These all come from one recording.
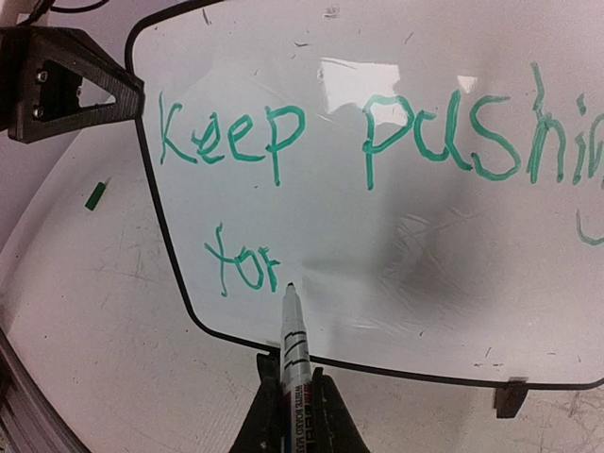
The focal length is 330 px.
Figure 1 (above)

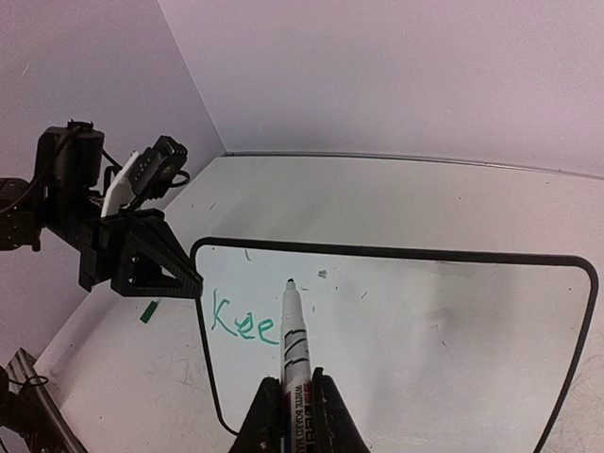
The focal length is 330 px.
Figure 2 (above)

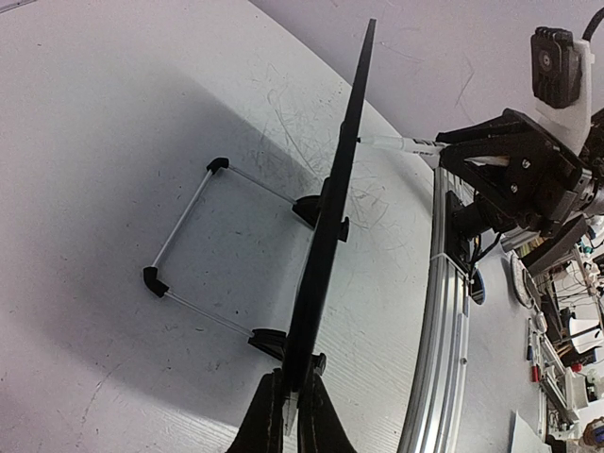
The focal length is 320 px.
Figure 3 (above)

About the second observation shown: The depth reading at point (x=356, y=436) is six centimetres.
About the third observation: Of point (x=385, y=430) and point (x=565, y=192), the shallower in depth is point (x=565, y=192).
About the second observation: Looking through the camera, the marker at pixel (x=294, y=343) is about eleven centimetres away.
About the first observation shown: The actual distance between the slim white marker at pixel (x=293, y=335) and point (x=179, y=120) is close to twelve centimetres.
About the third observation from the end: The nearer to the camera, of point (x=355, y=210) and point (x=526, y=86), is point (x=526, y=86).
